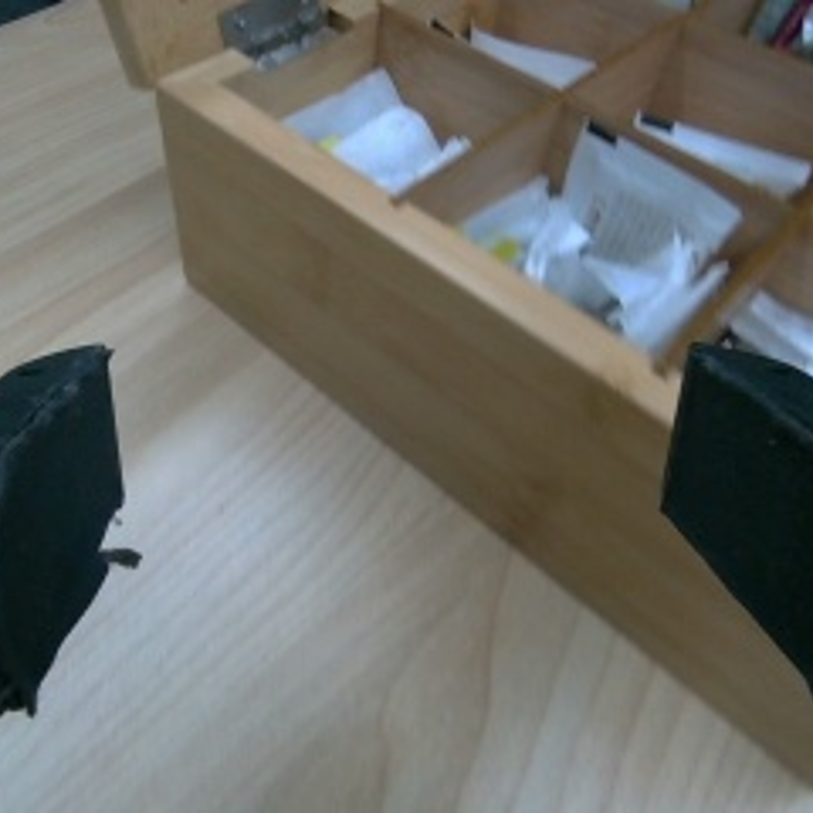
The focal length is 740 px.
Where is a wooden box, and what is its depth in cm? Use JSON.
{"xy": [496, 384], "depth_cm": 16.6}
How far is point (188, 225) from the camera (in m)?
0.231
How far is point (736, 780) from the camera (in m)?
0.168
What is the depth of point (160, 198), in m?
0.283
